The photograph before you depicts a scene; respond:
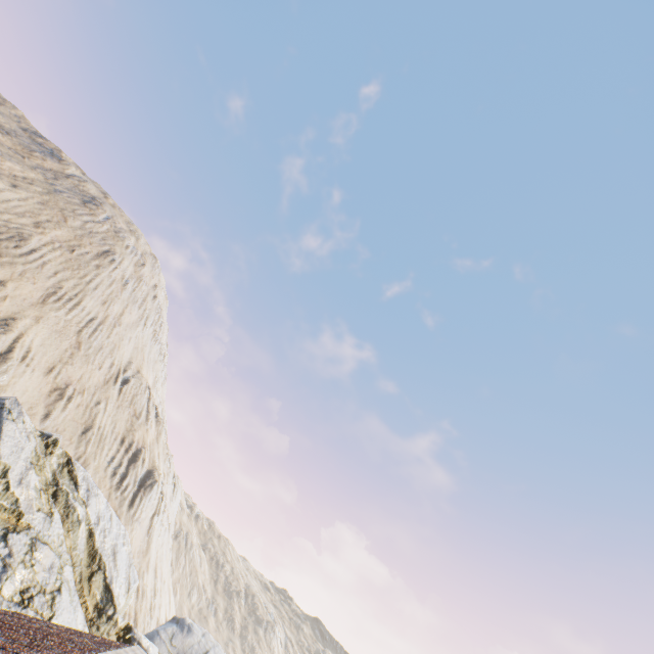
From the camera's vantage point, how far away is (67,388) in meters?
35.8

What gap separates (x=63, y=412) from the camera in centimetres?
3400

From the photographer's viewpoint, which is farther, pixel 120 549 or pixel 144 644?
pixel 120 549

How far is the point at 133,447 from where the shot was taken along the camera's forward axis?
4294 cm

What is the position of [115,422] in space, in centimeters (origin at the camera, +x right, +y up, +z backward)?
(-2743, -1242, -4250)

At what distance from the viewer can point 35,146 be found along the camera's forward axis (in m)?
56.3

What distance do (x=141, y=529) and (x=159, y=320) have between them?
46506 millimetres

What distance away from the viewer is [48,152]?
59.0m

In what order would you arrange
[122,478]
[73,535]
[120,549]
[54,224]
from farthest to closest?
[54,224] > [122,478] > [120,549] > [73,535]

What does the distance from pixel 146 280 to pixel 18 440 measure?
62341 mm

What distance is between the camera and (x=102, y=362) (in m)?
45.1

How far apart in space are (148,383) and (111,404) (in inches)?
621

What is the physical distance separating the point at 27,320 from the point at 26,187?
2310 cm

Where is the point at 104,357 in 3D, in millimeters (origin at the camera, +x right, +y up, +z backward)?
(-31266, -4241, -46000)

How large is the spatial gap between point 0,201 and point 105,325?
18.3m

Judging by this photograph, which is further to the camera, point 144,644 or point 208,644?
point 208,644

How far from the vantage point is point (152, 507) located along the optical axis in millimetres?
40688

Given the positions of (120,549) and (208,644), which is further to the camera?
(208,644)

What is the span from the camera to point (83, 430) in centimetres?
3588

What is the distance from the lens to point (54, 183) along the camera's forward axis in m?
53.1

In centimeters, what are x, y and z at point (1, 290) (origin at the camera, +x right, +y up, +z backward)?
(-3146, 351, -3161)

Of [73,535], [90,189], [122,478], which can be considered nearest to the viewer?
[73,535]

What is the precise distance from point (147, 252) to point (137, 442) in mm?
48111
